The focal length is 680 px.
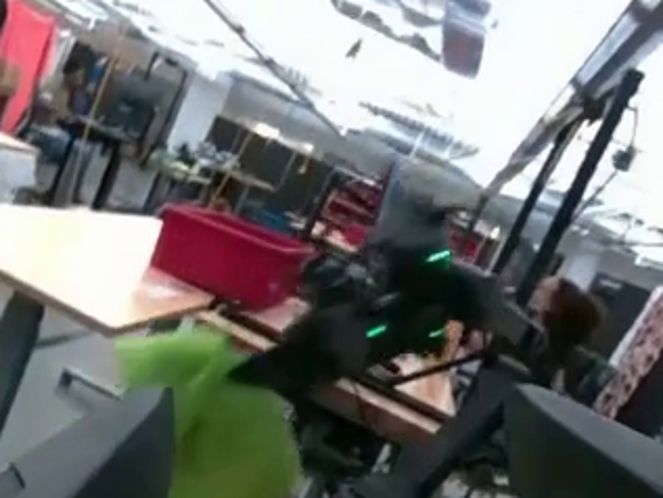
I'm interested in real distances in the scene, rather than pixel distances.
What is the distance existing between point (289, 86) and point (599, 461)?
557.6 cm

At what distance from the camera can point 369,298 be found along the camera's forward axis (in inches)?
23.97

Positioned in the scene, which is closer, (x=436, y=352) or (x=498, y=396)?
(x=436, y=352)

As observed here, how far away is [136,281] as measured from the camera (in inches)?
73.75

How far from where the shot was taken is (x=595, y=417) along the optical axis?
0.090 meters

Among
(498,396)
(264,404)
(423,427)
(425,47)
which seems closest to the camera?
(264,404)

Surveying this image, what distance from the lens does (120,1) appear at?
17.468 ft

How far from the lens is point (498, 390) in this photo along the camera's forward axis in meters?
0.820

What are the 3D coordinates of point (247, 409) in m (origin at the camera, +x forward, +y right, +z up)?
(0.575, -0.073, -0.139)

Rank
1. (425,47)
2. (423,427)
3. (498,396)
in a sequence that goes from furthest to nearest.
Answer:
(425,47) > (423,427) > (498,396)

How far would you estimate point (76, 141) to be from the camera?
5180mm

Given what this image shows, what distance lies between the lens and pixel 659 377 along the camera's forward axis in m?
4.784

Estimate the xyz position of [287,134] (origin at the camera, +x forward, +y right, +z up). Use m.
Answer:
(5.531, -0.363, 0.909)

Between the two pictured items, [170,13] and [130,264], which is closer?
[130,264]

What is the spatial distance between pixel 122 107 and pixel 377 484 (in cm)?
506.1

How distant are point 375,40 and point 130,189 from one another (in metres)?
2.241

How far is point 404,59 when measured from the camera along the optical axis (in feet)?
17.674

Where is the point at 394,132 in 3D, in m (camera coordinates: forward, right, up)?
(5.424, 0.479, 0.898)

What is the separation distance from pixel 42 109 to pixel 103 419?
18.338 feet

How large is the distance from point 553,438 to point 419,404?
1822 millimetres

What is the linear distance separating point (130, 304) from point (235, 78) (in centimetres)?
414.9

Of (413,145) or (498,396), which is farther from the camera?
(413,145)

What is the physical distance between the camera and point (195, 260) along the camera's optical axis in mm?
2118
